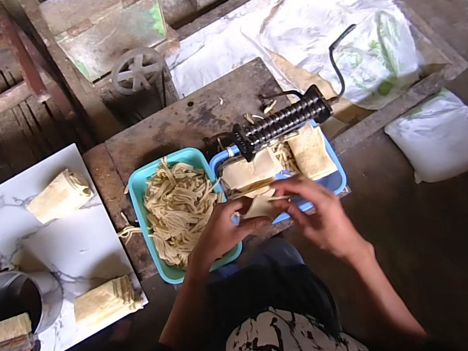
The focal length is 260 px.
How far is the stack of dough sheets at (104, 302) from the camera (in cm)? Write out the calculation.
Endpoints: (75, 319), (136, 292)
True size: about 16.1 cm
Size in the image = sqrt((136 - 75)^2 + (319 - 292)^2) = 67 px
Depth = focal length * true size / size in the image = 260 * 16.1 / 67 = 62.5 cm
